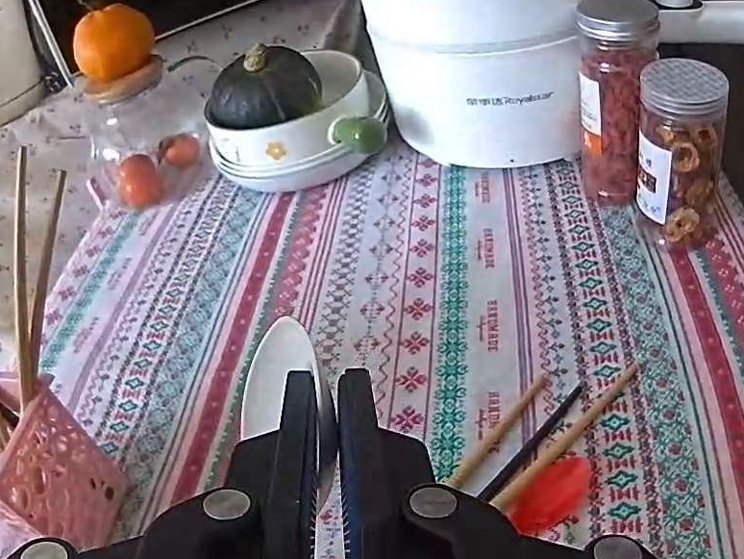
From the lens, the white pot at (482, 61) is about 39.7 centimetres away.
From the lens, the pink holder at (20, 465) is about 24.3 centimetres away.
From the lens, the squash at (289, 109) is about 49.1 centimetres away.
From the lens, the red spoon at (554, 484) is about 25.3 centimetres away.
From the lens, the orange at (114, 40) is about 49.8 centimetres away.
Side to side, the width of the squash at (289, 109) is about 10.0 centimetres.
